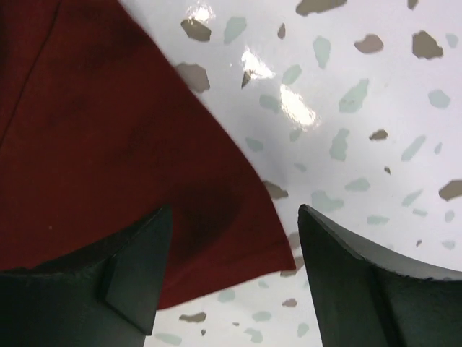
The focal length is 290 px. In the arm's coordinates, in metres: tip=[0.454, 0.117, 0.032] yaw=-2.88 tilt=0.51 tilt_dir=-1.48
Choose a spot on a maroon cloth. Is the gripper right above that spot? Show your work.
Maroon cloth: at (108, 139)
Going straight down, the gripper lands at: (232, 201)
Gap right in the picture: about -0.064 m
Gap up in the picture: about 0.037 m
Picture right, in the arm's axes = (cos(yaw), sin(yaw)) = (cos(-2.88), sin(-2.88)) = (-0.966, -0.259)
Picture up, in the arm's axes = (-sin(yaw), cos(yaw)) = (0.259, -0.966)
Move = gap right * picture right + gap up * picture up = -0.064 * (-0.966, -0.259) + 0.037 * (0.259, -0.966) = (0.071, -0.019) m
Goal = tip + move = (0.454, 0.117) + (0.071, -0.019) = (0.525, 0.098) m
Length of the move = sqrt(0.071^2 + (-0.019)^2) = 0.073 m
Lined up (within 0.02 m)? 0.073 >= 0.02, so no
